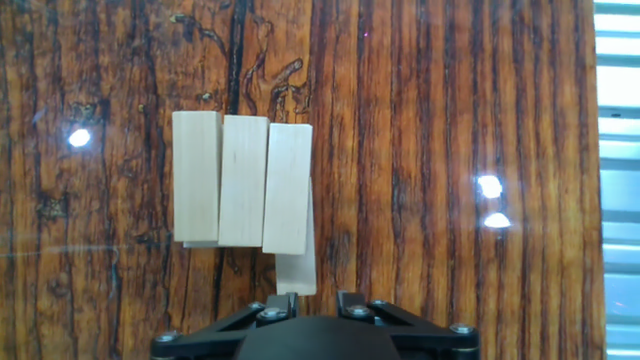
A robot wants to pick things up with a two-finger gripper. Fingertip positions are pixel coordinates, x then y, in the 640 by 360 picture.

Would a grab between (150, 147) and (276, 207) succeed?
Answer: No

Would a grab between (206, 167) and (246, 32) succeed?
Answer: No

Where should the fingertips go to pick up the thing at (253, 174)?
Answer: [[237, 250], [246, 109]]

